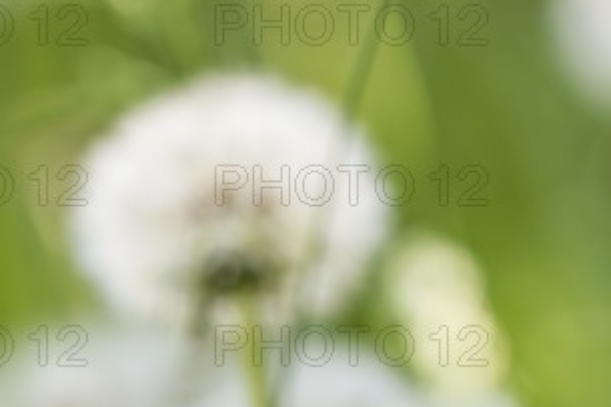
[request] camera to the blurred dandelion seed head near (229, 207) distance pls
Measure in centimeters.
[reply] 51.3 centimeters.
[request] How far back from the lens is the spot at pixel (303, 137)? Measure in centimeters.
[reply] 53.5 centimeters.
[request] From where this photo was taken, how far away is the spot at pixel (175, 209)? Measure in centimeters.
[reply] 52.1 centimeters.
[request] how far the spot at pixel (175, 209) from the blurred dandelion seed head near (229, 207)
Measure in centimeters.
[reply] 1.2 centimeters.
